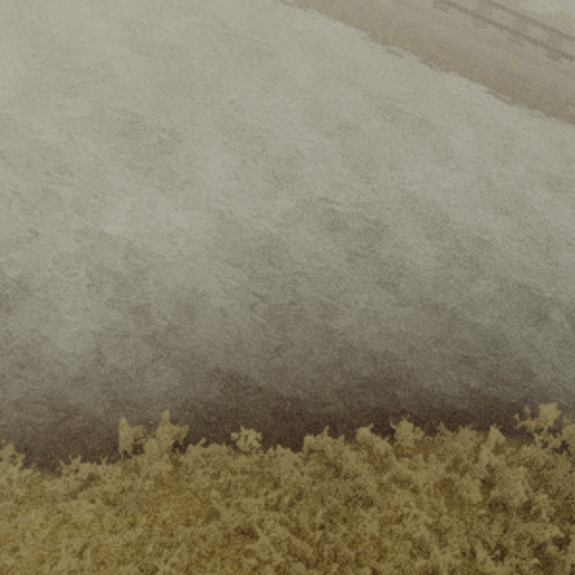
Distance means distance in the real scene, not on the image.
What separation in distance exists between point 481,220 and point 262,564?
31.2ft

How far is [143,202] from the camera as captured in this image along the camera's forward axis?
13.4 metres

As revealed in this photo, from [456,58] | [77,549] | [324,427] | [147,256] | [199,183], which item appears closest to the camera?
[77,549]

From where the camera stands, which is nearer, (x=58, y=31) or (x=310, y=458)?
(x=310, y=458)

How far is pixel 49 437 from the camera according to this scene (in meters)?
10.1

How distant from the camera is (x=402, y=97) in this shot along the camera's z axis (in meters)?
17.7

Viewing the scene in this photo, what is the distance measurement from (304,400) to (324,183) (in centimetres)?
584

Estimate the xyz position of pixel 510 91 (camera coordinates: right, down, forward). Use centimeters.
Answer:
(725, -640, 1873)

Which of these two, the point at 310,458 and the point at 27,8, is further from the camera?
the point at 27,8

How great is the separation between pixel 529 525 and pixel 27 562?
707 cm

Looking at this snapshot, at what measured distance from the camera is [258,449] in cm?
1033

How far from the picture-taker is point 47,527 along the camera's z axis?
9.28m

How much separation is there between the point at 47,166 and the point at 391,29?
37.7ft

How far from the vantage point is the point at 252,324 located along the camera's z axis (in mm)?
11889

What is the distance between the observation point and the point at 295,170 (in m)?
14.9

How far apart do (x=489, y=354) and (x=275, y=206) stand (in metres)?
5.69

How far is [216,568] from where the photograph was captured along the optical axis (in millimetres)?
9185

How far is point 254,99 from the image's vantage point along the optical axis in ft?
53.6

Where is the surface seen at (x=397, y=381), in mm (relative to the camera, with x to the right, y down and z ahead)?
(2116, 1764, 11511)

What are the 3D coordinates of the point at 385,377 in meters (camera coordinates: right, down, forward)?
(1.90, 1.69, 11.54)

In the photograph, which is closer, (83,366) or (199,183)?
(83,366)

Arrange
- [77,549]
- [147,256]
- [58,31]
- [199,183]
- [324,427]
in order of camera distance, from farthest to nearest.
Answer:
[58,31]
[199,183]
[147,256]
[324,427]
[77,549]

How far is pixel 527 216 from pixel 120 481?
37.3ft
